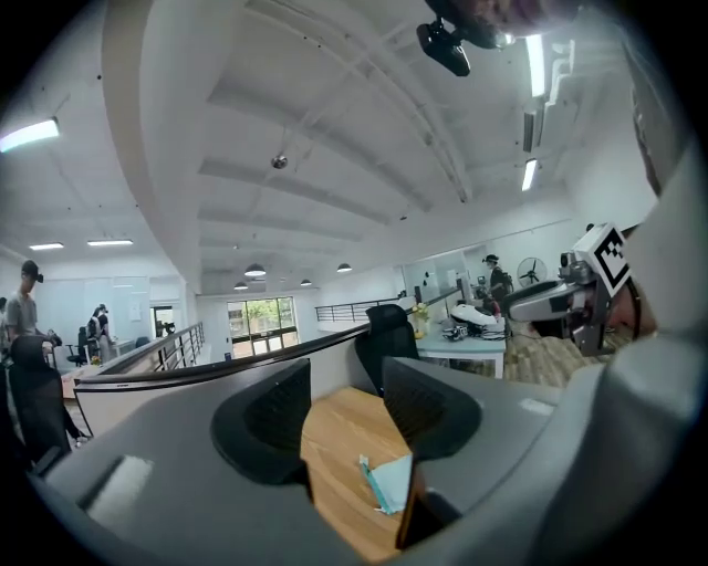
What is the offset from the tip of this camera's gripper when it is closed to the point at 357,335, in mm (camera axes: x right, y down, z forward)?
(47, 282, 847)

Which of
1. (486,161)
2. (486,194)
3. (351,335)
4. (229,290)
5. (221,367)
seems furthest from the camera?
(229,290)

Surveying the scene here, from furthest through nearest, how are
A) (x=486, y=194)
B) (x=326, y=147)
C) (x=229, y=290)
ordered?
1. (x=229, y=290)
2. (x=486, y=194)
3. (x=326, y=147)

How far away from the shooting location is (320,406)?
65.9 cm

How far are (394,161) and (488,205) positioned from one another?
311.3cm

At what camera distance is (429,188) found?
149.11 inches

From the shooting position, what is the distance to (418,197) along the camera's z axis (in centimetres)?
422.3

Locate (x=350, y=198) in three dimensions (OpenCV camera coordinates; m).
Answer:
(0.043, -2.154, 4.162)

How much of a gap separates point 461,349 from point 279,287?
6.140 metres

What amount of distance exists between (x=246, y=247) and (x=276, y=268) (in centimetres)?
162.4

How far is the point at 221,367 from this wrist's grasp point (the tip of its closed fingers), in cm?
75.9

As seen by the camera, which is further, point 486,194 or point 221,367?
point 486,194

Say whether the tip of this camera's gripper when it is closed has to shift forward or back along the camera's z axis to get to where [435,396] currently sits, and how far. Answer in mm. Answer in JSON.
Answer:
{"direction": "back", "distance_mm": 58}

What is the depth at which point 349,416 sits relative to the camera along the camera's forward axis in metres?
0.568

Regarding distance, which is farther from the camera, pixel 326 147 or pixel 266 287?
pixel 266 287

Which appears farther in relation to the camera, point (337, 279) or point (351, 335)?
point (337, 279)

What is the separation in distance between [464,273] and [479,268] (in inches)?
18.98

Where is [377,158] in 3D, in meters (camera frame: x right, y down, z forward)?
(0.556, -2.298, 2.731)

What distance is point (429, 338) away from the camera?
53.59 inches

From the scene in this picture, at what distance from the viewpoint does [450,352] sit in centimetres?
102.3

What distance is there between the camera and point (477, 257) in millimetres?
4062

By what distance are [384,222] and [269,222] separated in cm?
368.0

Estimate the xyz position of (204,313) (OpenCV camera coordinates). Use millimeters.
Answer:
(-5224, 1243, 4845)

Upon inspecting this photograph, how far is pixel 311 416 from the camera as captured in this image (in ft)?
1.916

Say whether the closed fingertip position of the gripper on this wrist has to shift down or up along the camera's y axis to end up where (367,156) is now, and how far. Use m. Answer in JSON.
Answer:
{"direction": "up", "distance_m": 2.329}

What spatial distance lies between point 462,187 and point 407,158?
1685mm

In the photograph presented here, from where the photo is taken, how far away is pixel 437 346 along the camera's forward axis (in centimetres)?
114.3
